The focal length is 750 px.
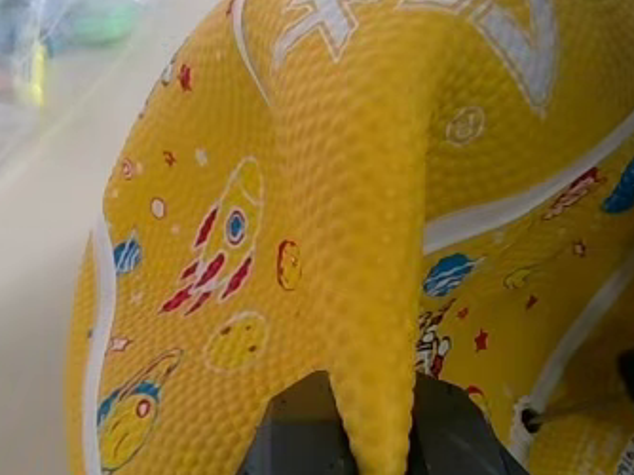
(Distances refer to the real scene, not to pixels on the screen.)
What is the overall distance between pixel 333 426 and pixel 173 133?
94 mm

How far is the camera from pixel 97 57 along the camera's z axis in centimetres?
38.9

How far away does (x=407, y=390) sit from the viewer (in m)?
0.07

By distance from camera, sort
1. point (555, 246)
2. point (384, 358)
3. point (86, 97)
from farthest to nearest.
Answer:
point (86, 97)
point (555, 246)
point (384, 358)

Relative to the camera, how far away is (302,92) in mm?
88

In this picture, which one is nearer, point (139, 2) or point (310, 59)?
point (310, 59)

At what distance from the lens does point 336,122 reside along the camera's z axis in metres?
0.08

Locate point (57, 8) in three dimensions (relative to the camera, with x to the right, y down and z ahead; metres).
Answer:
(-0.131, -0.115, 0.386)

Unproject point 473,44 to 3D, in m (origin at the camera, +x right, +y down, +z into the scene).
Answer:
(0.020, -0.024, 0.098)

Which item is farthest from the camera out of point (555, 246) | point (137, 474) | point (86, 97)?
point (86, 97)

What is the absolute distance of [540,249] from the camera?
0.14 m

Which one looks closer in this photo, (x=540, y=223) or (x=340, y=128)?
(x=340, y=128)

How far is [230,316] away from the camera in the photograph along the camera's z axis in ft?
0.39

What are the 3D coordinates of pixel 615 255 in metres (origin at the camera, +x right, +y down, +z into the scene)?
(0.060, 0.004, 0.151)

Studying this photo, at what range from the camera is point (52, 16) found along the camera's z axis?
1.261ft

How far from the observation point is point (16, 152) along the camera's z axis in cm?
33.2

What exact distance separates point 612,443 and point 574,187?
5.2 centimetres

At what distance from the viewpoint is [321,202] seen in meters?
0.08

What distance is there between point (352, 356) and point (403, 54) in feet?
0.11

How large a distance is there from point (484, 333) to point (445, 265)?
34 mm

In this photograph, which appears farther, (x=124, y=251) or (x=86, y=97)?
(x=86, y=97)

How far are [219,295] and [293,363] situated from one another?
0.03m

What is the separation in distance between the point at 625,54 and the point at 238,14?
66 mm
